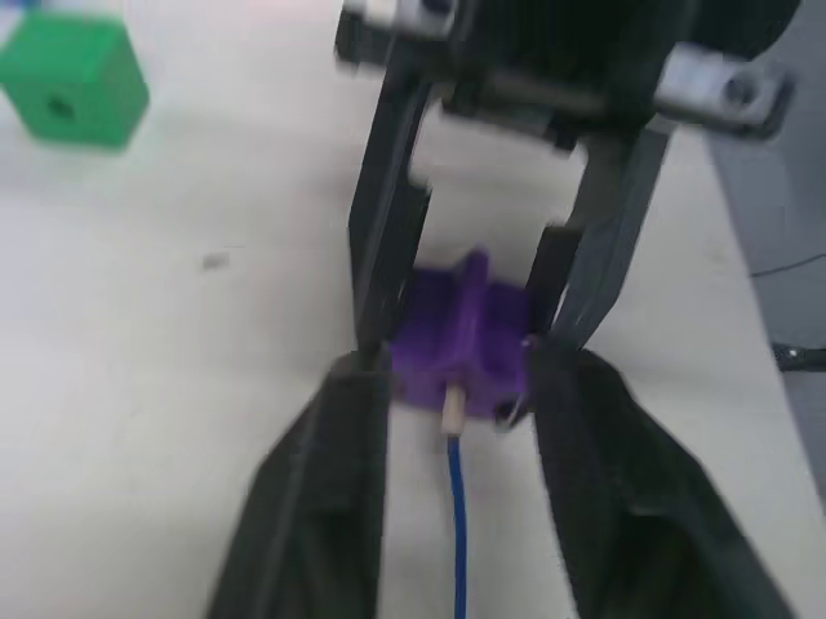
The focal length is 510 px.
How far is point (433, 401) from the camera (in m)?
0.119
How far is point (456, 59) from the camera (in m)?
0.093
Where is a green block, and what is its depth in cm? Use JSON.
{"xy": [70, 71], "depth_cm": 14.7}
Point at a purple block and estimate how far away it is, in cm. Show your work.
Position in the image: (462, 332)
Endpoints: (399, 330), (526, 335)
Apparent size = sqrt((526 - 399)^2 + (335 - 330)^2) = 127 px
Actual size: about 2.7 cm
Distance = focal length * actual size / apparent size = 510 * 2.7 / 127 = 10.8 cm
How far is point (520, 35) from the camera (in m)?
0.087
